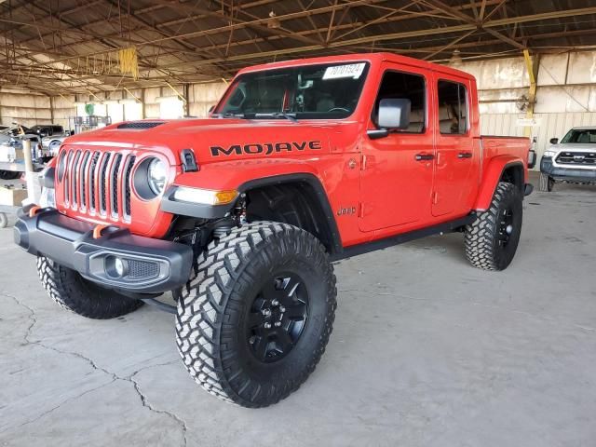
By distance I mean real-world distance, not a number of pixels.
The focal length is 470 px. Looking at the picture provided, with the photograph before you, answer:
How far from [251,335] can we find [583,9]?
11.8 metres

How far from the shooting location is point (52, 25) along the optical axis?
17.9m

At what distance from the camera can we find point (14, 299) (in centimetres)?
361

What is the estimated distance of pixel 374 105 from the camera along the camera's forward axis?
2830 mm

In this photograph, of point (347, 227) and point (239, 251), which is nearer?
point (239, 251)

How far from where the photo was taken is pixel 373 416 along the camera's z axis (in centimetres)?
217

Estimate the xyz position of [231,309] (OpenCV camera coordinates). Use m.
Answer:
(-0.28, 0.36, 1.95)

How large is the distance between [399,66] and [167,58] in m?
20.5

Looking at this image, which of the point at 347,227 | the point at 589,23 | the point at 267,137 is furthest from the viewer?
the point at 589,23

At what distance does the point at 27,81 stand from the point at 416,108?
33048 millimetres

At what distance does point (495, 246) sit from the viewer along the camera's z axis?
430 centimetres

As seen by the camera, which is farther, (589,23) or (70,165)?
(589,23)

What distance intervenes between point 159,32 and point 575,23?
1371cm

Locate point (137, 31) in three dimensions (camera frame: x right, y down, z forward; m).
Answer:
(-6.13, -7.33, 17.78)

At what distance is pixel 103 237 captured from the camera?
2008 millimetres

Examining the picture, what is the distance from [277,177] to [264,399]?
103cm

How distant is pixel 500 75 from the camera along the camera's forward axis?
1675 cm

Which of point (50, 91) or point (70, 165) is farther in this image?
point (50, 91)

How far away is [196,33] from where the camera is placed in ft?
53.6

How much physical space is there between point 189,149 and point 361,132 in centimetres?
113

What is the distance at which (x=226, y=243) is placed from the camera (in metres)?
2.04

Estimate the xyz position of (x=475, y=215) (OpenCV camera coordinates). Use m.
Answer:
(1.57, -0.07, 4.13)

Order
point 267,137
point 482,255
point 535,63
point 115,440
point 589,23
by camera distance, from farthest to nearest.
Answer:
1. point 535,63
2. point 589,23
3. point 482,255
4. point 267,137
5. point 115,440
